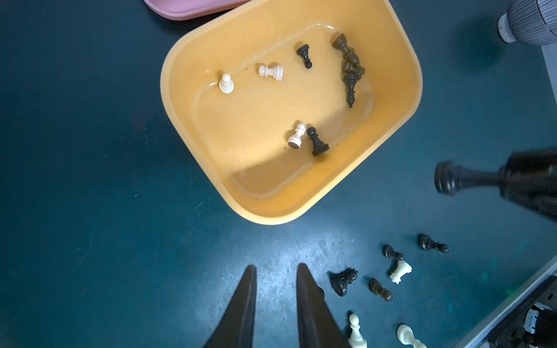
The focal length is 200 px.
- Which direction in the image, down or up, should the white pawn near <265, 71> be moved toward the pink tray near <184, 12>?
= up
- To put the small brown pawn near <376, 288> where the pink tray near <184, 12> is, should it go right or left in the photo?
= left
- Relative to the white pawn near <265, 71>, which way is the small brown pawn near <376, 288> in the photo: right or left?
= right
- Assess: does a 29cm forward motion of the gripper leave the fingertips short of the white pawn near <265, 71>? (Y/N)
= N
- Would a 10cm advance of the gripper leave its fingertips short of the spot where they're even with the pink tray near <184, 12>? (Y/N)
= Y
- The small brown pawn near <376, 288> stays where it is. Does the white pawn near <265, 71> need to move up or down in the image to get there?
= down
